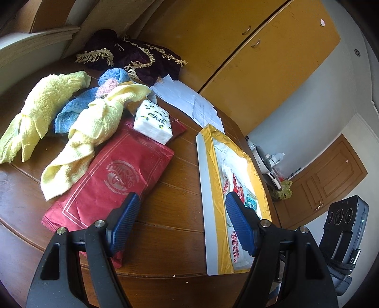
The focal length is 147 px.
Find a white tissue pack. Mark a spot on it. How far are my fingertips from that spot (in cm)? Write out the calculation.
Where the fingertips would meet: at (181, 193), depth ≈ 13.1 cm
White tissue pack: at (154, 123), depth ≈ 18.8 cm
Ahead = object depth - fingertip depth = 18.8 - 13.1 = 5.7 cm
Right of the fingertips ≈ -3.7 cm
Down from the fingertips ≈ -7.7 cm
Straight-line distance = √(ahead² + right² + down²) = √(5.7² + (-3.7)² + (-7.7)²) = 10.3 cm
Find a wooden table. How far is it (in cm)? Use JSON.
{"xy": [175, 189], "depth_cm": 21.1}
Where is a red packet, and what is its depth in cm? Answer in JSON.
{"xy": [111, 180], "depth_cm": 13.1}
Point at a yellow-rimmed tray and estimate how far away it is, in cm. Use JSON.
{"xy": [204, 180], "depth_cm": 24.3}
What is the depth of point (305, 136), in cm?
155.4
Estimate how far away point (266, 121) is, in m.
1.447
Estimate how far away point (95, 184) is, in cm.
11.9
